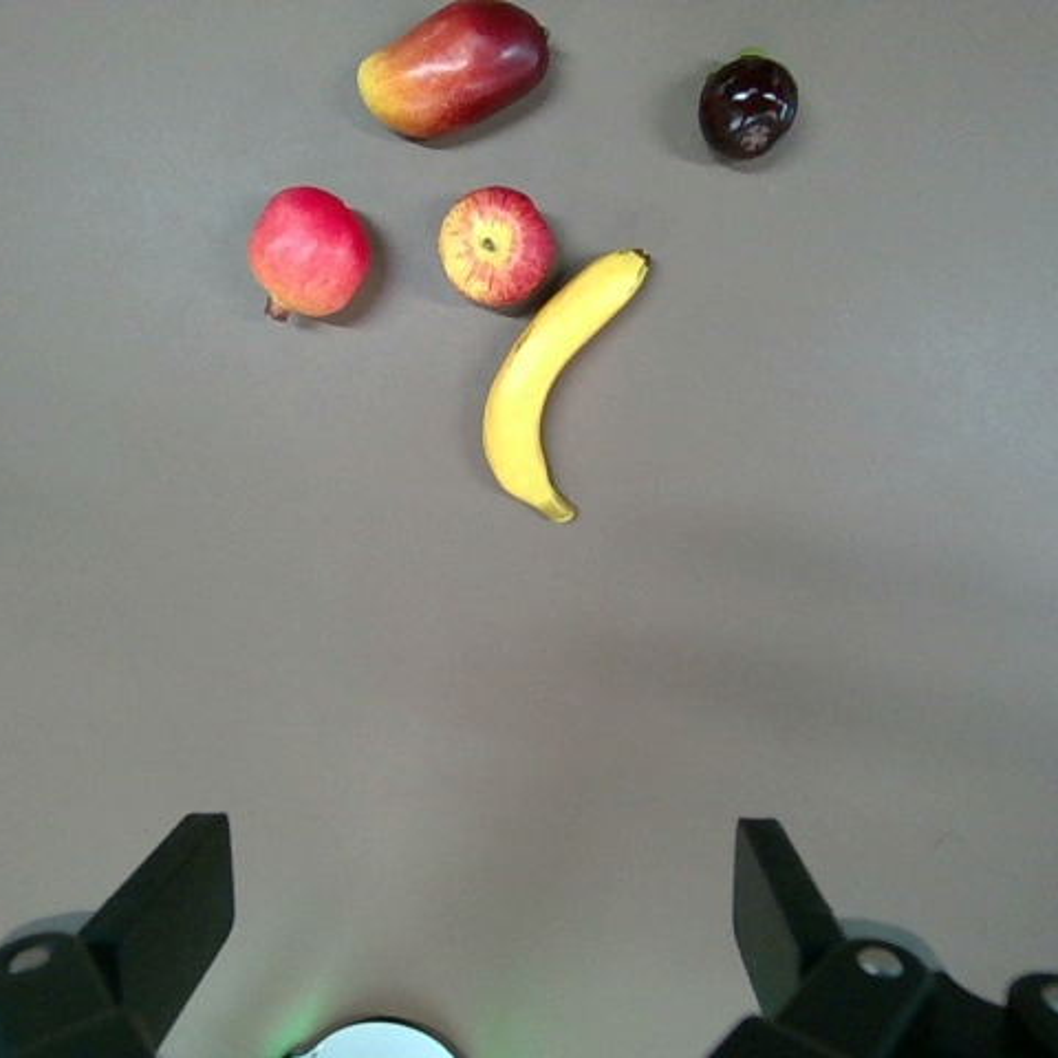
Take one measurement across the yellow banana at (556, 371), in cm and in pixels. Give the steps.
Physical span ≈ 16.4 cm
Edges: (518, 499), (588, 264)
Span in pixels = √((588 − 518)² + (499 − 264)²) = 245 px
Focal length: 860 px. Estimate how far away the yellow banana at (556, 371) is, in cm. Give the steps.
Depth = focal length × physical span ÷ span in pixels = 860 × 16.4 ÷ 245 = 57.6 cm
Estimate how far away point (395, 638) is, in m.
0.645
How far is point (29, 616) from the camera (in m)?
0.653
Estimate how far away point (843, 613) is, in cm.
62.9
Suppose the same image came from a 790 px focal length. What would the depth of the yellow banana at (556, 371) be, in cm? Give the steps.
Depth = focal length × physical span ÷ span in pixels = 790 × 16.4 ÷ 245 = 52.9 cm
